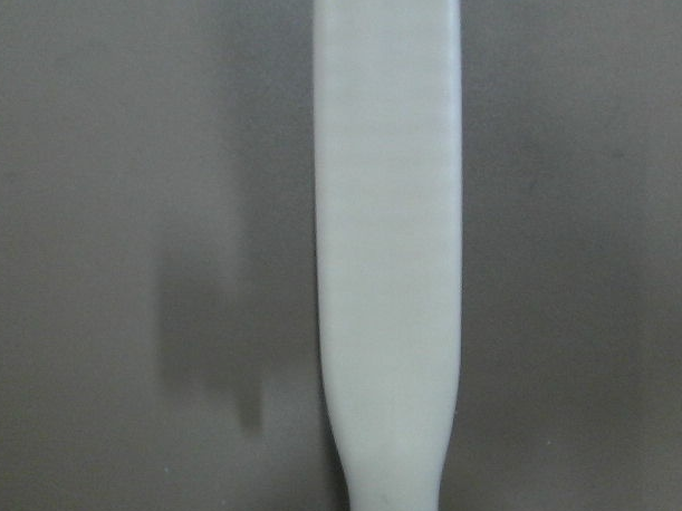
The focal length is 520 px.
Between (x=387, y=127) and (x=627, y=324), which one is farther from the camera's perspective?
(x=627, y=324)

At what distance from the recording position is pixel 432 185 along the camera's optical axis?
0.489ft

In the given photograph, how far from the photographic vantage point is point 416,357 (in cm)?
14.8

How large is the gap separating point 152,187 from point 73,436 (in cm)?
10.2

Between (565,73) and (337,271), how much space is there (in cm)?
11.6

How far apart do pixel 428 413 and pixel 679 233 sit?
0.402ft

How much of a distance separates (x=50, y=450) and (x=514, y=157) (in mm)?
212

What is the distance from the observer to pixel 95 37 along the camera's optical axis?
0.195 metres

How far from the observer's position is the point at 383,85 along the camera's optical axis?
148 mm

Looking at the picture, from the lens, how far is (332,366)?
0.156m

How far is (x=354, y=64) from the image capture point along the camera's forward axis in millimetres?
149

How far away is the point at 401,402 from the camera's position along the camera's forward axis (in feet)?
0.484

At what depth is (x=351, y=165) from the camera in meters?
0.151

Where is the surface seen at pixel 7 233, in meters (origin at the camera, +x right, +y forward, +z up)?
(-0.129, 0.200, 0.008)

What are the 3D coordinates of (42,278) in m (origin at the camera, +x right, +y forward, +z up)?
(-0.115, 0.200, -0.009)

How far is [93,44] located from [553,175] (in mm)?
180

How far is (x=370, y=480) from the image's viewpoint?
5.98 inches

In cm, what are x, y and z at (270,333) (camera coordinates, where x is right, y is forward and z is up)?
(-2.7, 19.9, -3.0)

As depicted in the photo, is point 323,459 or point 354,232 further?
point 323,459

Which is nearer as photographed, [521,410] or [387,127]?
[387,127]

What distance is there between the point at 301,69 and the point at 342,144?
0.191ft
